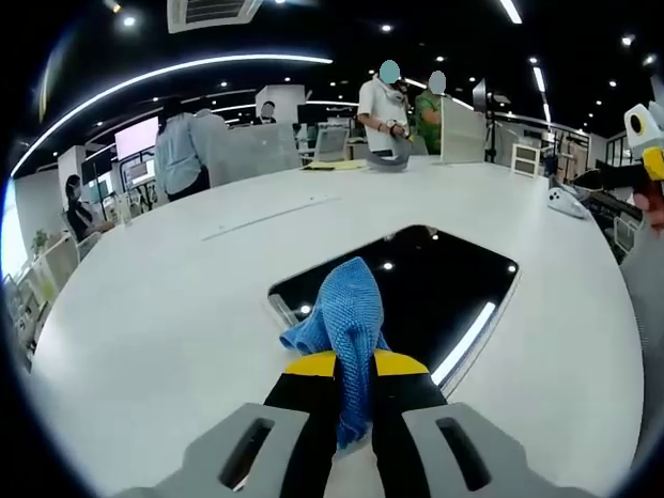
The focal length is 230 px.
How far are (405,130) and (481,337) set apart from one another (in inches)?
65.05

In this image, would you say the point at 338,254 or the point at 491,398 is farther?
the point at 338,254

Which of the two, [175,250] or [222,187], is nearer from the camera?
[175,250]

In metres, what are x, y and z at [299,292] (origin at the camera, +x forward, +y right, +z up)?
(0.193, -0.028, -0.038)

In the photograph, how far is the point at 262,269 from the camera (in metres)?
0.24

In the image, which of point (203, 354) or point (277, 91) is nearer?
point (203, 354)

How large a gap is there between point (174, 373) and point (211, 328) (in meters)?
0.05

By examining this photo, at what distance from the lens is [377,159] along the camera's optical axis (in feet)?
2.44

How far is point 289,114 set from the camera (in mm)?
5055

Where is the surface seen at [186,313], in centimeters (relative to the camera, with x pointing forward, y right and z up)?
(17.9, -14.2, -6.1)

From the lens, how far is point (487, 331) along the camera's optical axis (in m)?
0.13

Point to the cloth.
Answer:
[346, 312]

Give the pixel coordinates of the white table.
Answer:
[154, 300]

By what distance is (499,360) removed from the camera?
0.11 meters

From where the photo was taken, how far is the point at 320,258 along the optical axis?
0.25 metres

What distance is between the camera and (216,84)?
12.161 feet

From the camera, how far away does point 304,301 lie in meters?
0.18

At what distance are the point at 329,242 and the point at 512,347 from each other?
0.764ft

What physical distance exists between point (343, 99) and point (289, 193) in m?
6.06
